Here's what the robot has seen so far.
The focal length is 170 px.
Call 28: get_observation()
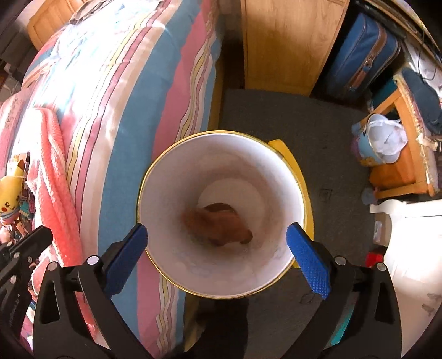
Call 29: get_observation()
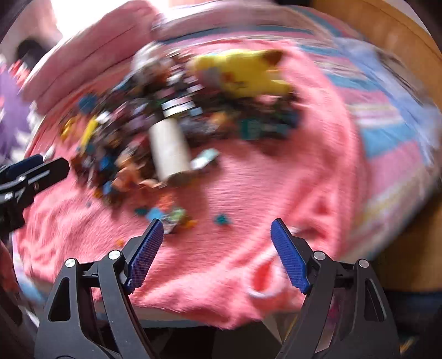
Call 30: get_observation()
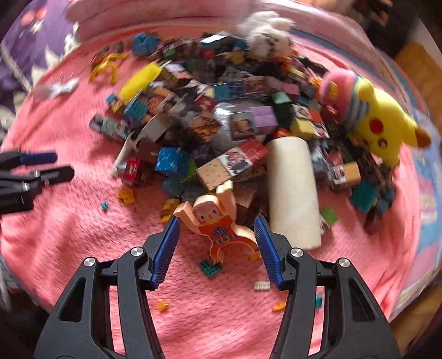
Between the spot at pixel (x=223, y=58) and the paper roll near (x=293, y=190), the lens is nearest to the paper roll near (x=293, y=190).
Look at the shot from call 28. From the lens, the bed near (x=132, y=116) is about 23 centimeters away.
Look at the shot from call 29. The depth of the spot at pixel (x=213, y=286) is 17 centimeters.
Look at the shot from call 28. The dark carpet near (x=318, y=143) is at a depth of 67 centimeters.
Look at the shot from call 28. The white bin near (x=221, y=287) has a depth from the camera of 22 centimeters.
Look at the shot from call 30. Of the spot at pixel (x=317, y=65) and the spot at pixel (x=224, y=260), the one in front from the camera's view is the spot at pixel (x=224, y=260).
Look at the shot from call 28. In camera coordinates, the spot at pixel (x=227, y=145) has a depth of 26 centimeters.
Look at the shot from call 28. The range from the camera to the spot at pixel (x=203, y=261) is 31 centimeters.
